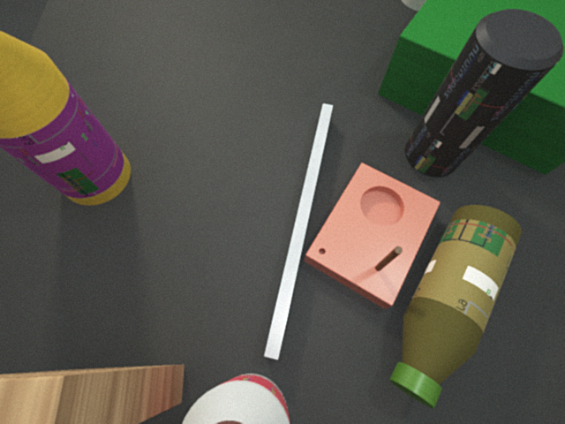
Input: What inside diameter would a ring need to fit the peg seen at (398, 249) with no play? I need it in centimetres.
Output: 0.5
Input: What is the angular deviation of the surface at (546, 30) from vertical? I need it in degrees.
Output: 90
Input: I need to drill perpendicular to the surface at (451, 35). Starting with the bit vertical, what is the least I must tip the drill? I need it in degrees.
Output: 0
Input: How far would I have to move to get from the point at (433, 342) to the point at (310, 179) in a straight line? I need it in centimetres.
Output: 15.4
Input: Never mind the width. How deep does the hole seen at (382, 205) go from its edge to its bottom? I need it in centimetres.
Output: 0.9
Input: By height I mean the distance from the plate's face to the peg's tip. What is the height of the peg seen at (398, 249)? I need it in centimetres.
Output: 4.8
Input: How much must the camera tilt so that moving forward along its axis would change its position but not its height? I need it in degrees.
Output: 66
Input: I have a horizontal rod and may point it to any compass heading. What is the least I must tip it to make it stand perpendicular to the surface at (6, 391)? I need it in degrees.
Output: 90
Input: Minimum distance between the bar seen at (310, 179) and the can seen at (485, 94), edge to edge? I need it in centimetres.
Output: 7.8
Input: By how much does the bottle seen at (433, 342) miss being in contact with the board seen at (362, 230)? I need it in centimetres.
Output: 1.0
